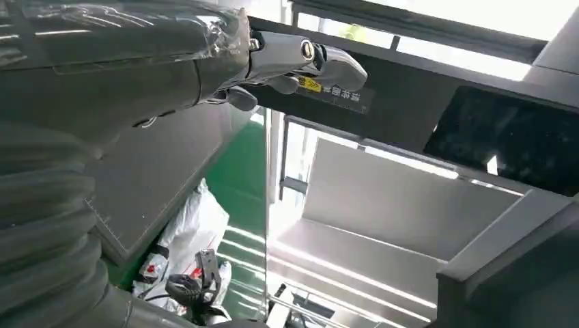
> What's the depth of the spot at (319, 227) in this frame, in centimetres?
379.7cm
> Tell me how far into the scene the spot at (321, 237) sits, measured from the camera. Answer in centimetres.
372.9cm
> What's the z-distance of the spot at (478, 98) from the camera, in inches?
14.4in
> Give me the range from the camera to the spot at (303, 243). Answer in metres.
3.716m
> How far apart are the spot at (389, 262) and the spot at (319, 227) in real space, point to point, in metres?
0.943m
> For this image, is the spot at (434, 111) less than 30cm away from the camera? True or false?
false
